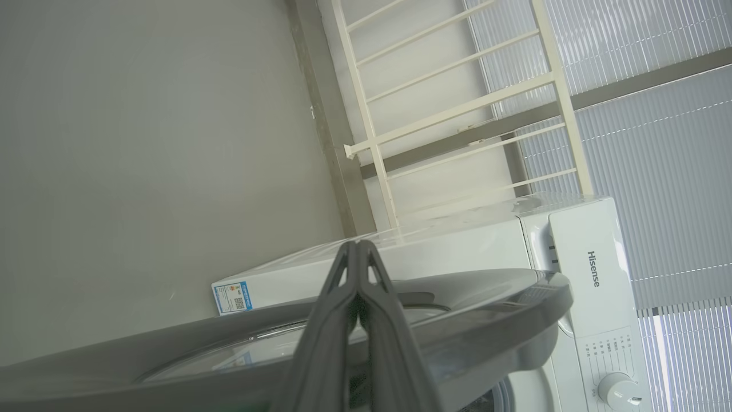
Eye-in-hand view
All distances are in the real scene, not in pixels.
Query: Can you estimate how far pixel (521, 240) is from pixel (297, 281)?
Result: 0.369 m
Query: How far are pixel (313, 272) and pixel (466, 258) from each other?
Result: 0.252 m
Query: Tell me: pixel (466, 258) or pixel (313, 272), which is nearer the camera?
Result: Pixel (466, 258)
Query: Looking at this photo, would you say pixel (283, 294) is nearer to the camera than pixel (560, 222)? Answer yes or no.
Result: No
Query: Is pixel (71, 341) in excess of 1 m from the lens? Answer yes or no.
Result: No
